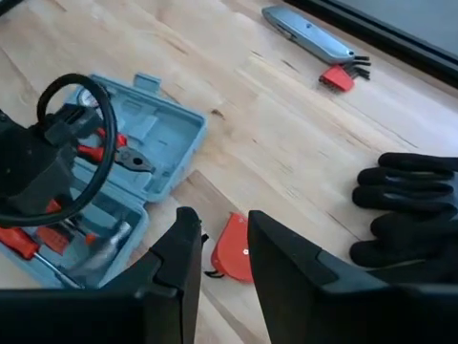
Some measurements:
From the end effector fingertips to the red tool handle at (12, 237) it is 328 millimetres.
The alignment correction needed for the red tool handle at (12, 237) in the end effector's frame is 220 millimetres to the left and 134 millimetres down.
